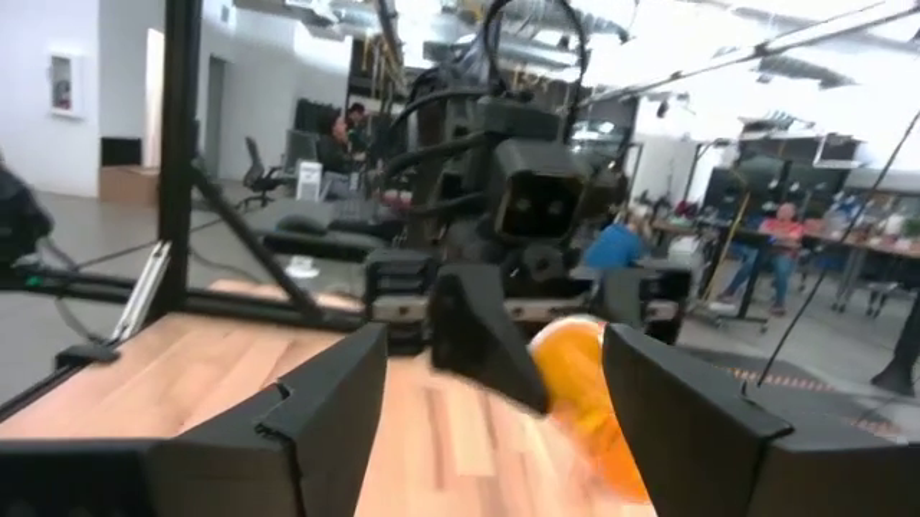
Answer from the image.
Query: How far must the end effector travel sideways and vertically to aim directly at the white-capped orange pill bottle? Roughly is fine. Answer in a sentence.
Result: The alignment correction needed for the white-capped orange pill bottle in the gripper frame is 35 mm right and 45 mm down.
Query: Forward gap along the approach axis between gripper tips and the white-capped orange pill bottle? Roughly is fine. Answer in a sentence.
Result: The along-axis distance from the fingertips to the white-capped orange pill bottle works out to 74 mm.
